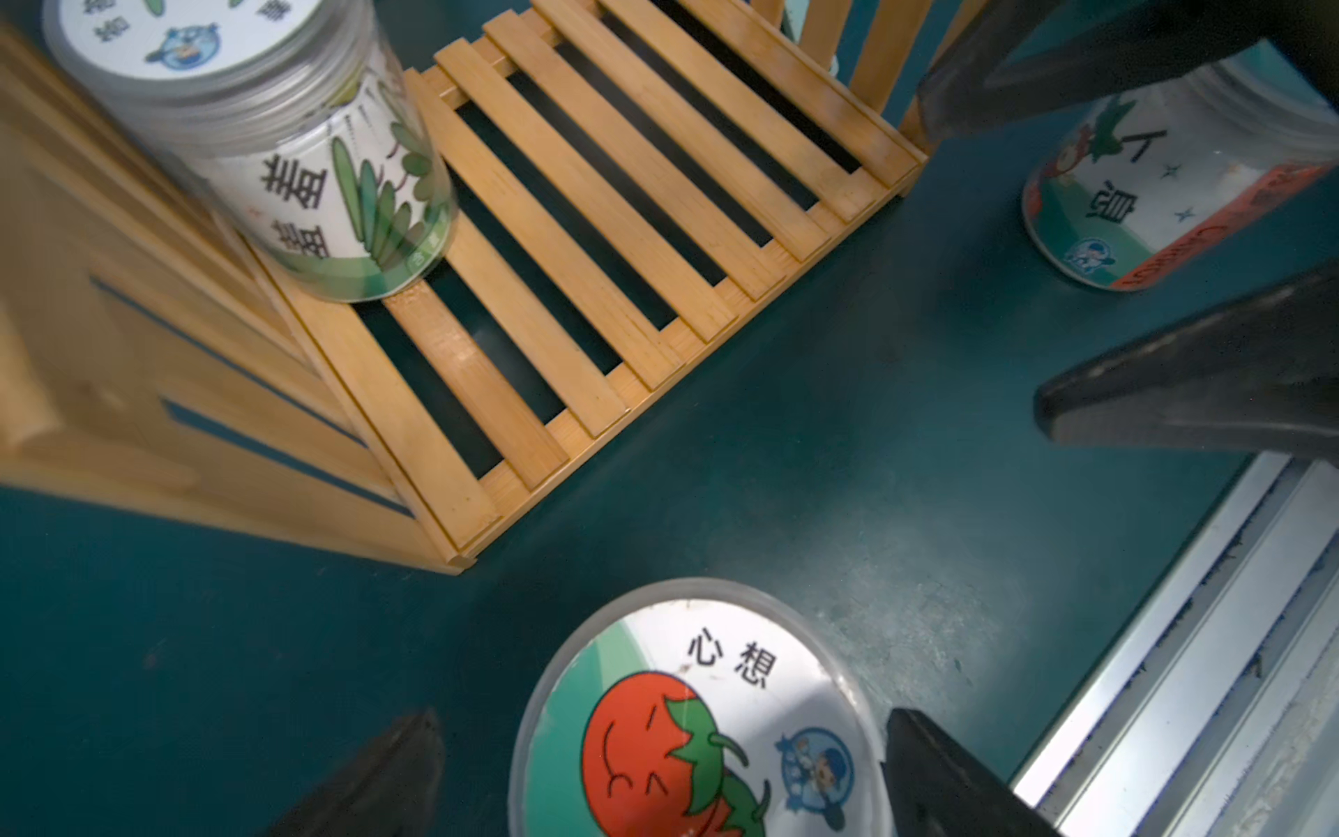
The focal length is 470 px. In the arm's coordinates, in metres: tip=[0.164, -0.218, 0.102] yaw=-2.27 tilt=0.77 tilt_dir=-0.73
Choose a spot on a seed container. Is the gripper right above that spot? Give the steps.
Seed container: pixel (694, 724)
Where the gripper would land: (660, 722)
Gap right in the picture: about 0.007 m
Gap up in the picture: about -0.001 m
Picture right, in the arm's axes = (cos(yaw), sin(yaw)) = (cos(-2.27), sin(-2.27)) = (-0.644, -0.765)
Picture up, in the arm's axes = (-sin(yaw), cos(yaw)) = (0.765, -0.644)
Move = gap right * picture right + gap up * picture up = 0.007 * (-0.644, -0.765) + (-0.001) * (0.765, -0.644) = (-0.005, -0.005) m
Target = tip + move = (0.164, -0.218) + (-0.005, -0.005) = (0.159, -0.223) m
Distance to move = sqrt((-0.005)^2 + (-0.005)^2) = 0.007 m
Lined up (within 0.02 m)? 0.007 < 0.02, so yes
